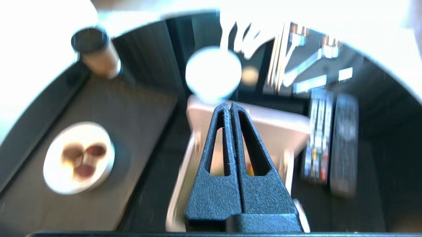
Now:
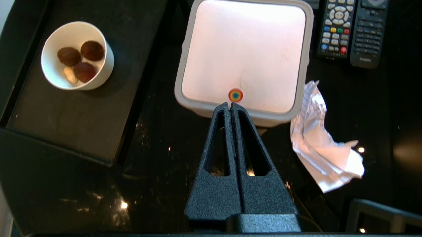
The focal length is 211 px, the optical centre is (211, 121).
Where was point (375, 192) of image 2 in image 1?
out of view
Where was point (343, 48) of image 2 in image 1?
[323, 175]
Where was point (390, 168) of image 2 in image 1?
out of view
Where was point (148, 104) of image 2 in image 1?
[138, 211]
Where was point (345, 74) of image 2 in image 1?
[326, 199]
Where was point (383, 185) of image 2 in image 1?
out of view
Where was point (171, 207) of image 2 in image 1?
out of view
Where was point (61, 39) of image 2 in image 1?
[69, 141]
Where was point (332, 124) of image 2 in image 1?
out of view
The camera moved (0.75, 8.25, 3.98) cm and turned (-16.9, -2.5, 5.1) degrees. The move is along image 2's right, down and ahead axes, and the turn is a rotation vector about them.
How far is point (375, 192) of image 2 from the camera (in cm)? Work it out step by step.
Same point in image 1: out of view, so can't triangulate
Estimated depth ≈ 30.3 cm
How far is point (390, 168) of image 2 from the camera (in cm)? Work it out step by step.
Same point in image 1: out of view, so can't triangulate
Estimated depth ≈ 30.5 cm
